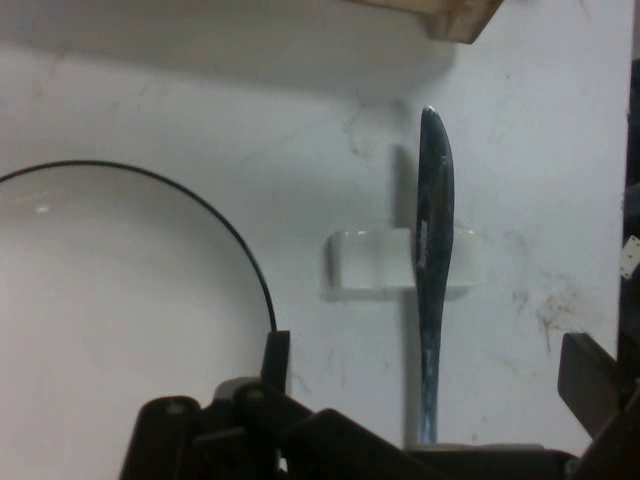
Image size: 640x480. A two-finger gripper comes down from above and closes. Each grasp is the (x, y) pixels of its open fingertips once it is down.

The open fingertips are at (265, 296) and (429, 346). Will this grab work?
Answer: No

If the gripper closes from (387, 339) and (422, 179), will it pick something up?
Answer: No

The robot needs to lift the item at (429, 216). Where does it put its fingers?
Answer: [[324, 234], [485, 280]]

